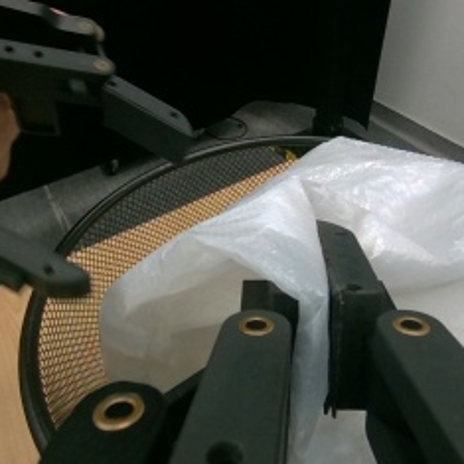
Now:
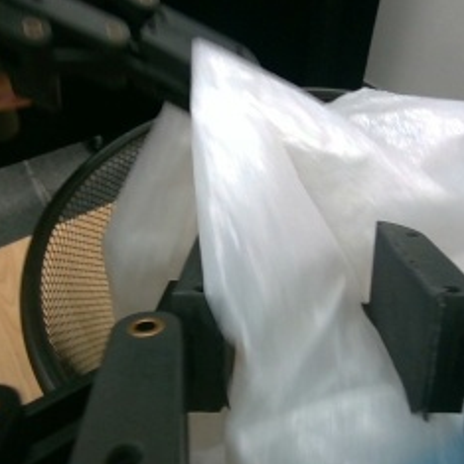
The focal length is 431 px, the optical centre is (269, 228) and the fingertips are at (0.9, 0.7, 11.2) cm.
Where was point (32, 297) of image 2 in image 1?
[31, 351]
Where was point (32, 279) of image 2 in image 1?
[31, 333]
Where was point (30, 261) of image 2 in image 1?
[30, 316]
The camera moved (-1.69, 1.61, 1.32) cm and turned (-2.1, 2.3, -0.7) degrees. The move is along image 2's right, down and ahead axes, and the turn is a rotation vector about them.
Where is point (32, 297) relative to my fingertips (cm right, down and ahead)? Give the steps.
In image 1: (31, 351)
Lens distortion: small
Corrected for the turn = (31, 351) rotated by (2.1, -2.3, 0.7) degrees = (9, 334)
Shift in y = 334 − 297 = 37 px
Pixels from centre = 334 − 228 = 106 px
Depth = (focal length × move down − pixels from centre × move ahead) ÷ shift = (431 × 1.61 − 106 × 1.32) ÷ 37 = (693.91 − 139.92) ÷ 37 = 553.99 ÷ 37 = 15.0 cm
Right of the camera = (x − centre x) × depth ÷ focal length = (32 − 269) × 15.0 ÷ 431 = -8.2 cm
Down from the camera = (y − centre y) × depth ÷ focal length = (297 − 228) × 15.0 ÷ 431 = 2.4 cm
From the fingertips = (right, down, depth) − fingertips = (-8.2, 2.4, 15.0) − (0.9, 0.7, 11.2) = (-9.1, 1.7, 3.8) cm
Between the fingers? no
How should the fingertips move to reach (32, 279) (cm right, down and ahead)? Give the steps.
In image 1: (31, 333)
Lens distortion: small
Corrected for the turn = (31, 333) rotated by (2.1, -2.3, 0.7) degrees = (9, 316)
Shift in y = 316 − 279 = 37 px
Pixels from centre = 316 − 228 = 88 px
Depth = (focal length × move down − pixels from centre × move ahead) ÷ shift = (431 × 1.61 − 88 × 1.32) ÷ 37 = (693.91 − 116.16) ÷ 37 = 577.75 ÷ 37 = 15.6 cm
Right of the camera = (x − centre x) × depth ÷ focal length = (32 − 269) × 15.6 ÷ 431 = -8.6 cm
Down from the camera = (y − centre y) × depth ÷ focal length = (279 − 228) × 15.6 ÷ 431 = 1.8 cm
From the fingertips = (right, down, depth) − fingertips = (-8.6, 1.8, 15.6) − (0.9, 0.7, 11.2) = (-9.5, 1.1, 4.4) cm
Between the fingers? no
